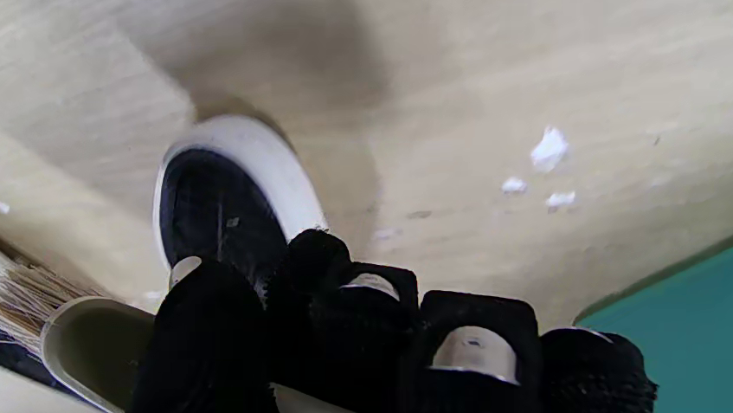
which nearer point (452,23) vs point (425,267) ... Point (452,23).
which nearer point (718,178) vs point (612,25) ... Point (612,25).
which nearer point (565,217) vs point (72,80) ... Point (72,80).
